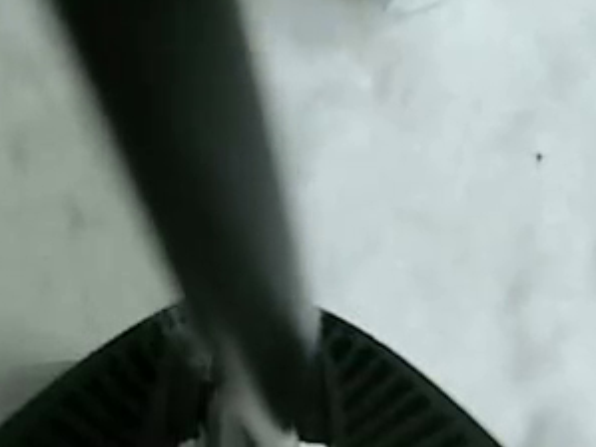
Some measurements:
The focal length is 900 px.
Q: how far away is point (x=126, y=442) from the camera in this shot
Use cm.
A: 10.3 cm.
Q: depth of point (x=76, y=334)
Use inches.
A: 6.3 in.
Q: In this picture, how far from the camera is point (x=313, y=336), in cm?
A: 12.6 cm.
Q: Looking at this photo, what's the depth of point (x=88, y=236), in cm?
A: 16.4 cm.
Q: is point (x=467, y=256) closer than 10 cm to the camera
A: No.
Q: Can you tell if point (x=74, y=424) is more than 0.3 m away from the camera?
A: No.
